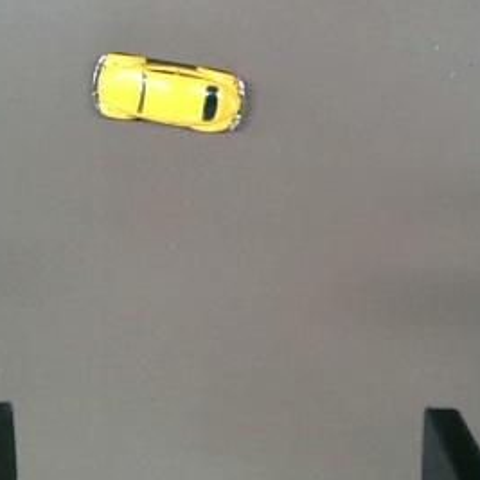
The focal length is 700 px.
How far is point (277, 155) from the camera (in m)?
0.538
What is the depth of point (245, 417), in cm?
58.1
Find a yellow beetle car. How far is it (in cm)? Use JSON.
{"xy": [135, 87], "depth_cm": 50.0}
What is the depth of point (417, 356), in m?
0.567
